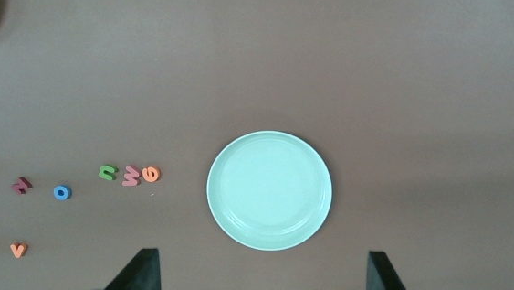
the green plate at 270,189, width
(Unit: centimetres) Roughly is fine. 20
